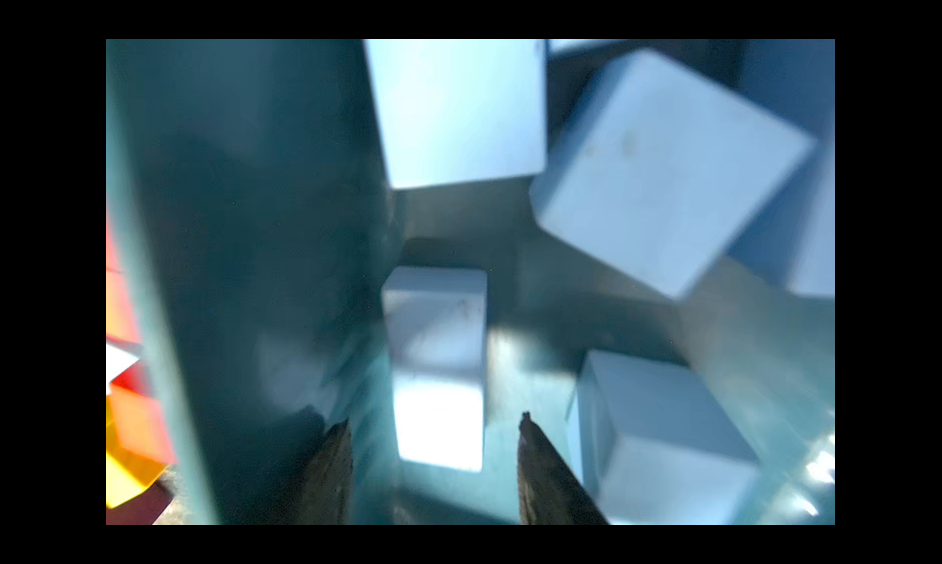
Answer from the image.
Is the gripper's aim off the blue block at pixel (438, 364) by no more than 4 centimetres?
yes
